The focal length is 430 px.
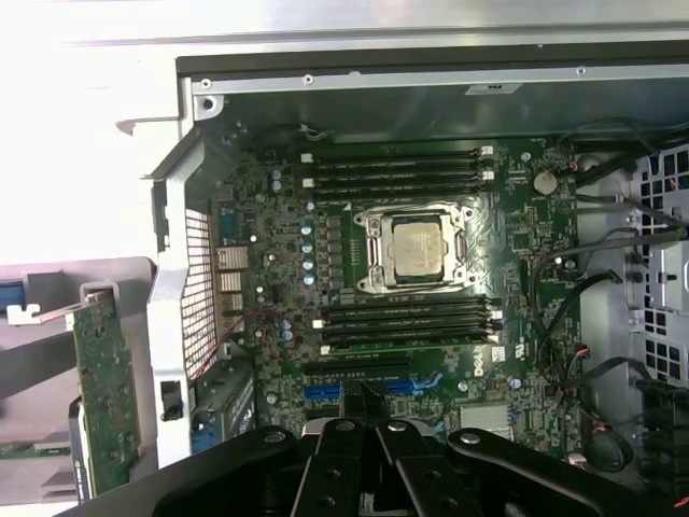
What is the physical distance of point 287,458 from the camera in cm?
9.6

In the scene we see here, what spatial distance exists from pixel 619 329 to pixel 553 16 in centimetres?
28.5

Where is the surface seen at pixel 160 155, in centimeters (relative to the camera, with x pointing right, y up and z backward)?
(-9.0, 5.3, -20.8)

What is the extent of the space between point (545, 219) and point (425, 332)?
14.2cm

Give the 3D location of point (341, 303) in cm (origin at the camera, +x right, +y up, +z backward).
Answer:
(-0.2, -3.4, -35.9)

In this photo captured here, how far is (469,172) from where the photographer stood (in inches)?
14.02

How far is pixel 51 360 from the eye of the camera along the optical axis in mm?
324

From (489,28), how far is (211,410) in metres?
0.38

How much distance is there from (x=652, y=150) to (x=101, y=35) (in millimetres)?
483

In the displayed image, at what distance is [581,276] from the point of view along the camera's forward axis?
0.35 meters

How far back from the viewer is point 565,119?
0.32 m

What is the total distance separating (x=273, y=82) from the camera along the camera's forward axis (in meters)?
0.21

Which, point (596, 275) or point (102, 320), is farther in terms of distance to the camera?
point (596, 275)

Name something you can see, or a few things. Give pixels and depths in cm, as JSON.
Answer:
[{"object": "green-sided gpu", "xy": [107, 388], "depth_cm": 31.7}, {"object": "green motherboard", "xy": [270, 270], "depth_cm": 35.7}]

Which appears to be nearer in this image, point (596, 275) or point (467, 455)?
point (467, 455)

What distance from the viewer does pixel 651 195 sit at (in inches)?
14.16

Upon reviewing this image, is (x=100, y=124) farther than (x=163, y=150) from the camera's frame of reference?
Yes

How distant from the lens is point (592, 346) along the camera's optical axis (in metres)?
0.38
